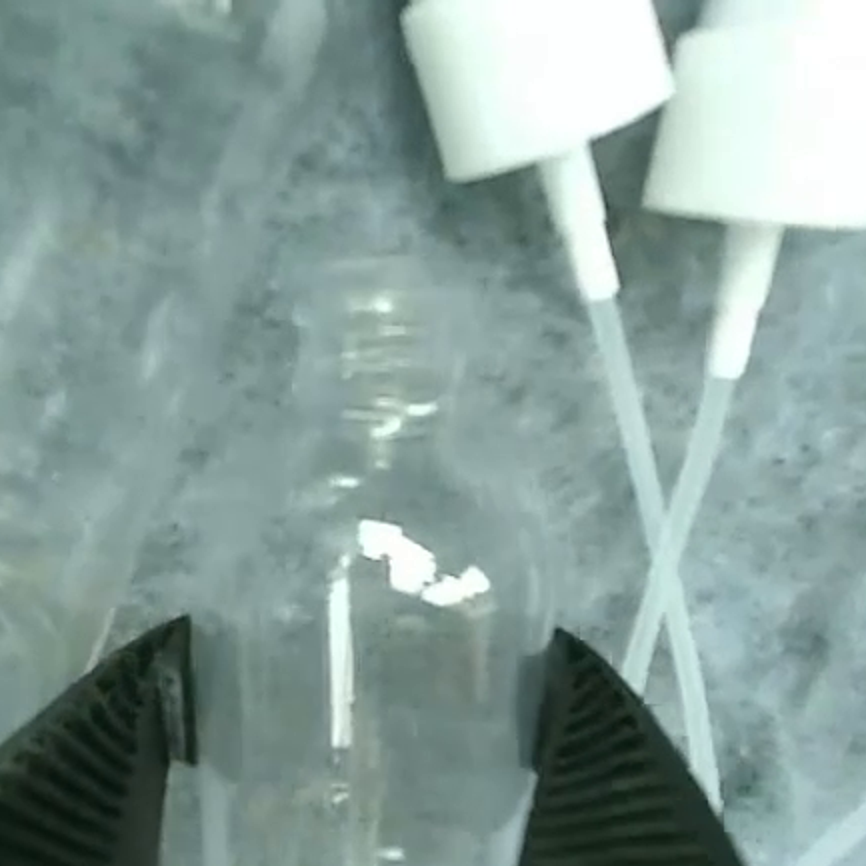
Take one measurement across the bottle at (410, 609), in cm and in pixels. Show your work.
True span ≈ 4.6 cm
Opposite edges: (213, 609), (549, 609)
Span in pixels = 549 - 213 = 336 px
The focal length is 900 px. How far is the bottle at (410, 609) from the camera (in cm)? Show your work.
Depth = focal length · true span / span in pixels = 900 · 4.6 / 336 = 12.3 cm
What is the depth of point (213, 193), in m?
0.10
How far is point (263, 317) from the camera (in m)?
0.11
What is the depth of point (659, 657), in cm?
13.0
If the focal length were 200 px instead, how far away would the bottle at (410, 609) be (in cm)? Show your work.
Depth = focal length · true span / span in pixels = 200 · 4.6 / 336 = 2.7 cm
